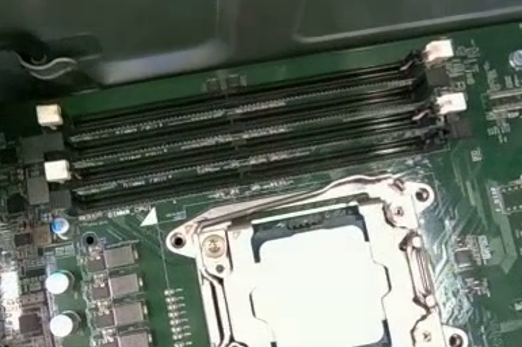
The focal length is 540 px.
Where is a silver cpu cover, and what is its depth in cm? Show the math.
Pixel: (313, 277)
Opposite edges: (207, 316), (429, 267)
Size in pixels = sqrt((429 - 207)**2 + (316 - 267)**2) = 227 px
Actual size ~ 8.3 cm
Depth = focal length * actual size / size in pixels = 540 * 8.3 / 227 = 19.7 cm
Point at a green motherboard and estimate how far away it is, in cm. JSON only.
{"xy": [10, 217], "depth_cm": 19.8}
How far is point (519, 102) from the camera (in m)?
0.21
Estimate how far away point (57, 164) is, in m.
0.18
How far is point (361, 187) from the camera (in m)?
0.20
